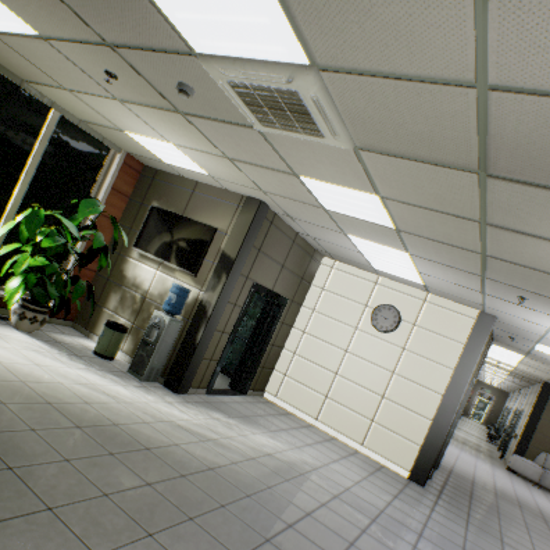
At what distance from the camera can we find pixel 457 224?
14.5 feet

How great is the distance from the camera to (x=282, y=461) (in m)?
5.83

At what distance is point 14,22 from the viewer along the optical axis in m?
4.19

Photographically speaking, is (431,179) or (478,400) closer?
(431,179)

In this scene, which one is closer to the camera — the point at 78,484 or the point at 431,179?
the point at 78,484

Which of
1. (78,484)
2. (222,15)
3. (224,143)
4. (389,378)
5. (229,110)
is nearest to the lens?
(222,15)

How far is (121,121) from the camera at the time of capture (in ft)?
19.6

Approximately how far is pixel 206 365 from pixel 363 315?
11.4ft

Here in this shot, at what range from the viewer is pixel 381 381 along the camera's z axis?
857 centimetres

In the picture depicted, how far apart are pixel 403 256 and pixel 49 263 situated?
17.1ft

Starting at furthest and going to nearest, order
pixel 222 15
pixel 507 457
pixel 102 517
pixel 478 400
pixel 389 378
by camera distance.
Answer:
pixel 478 400, pixel 507 457, pixel 389 378, pixel 102 517, pixel 222 15

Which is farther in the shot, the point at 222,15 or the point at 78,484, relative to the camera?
the point at 78,484

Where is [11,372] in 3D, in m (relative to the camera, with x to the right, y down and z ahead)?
(-2.91, 1.09, 4.76)

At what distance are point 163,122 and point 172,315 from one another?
2.88 metres

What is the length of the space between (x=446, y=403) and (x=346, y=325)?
7.66ft

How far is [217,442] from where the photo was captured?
215 inches

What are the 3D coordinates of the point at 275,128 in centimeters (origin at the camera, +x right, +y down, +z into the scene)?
(0, -125, 386)

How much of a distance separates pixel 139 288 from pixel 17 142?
9.30 ft

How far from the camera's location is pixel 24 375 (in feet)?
15.9

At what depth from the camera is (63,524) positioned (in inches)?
108

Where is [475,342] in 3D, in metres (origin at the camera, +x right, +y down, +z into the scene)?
(3.58, 1.22, 8.06)

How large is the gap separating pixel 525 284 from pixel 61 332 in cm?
691

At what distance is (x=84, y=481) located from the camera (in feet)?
10.9
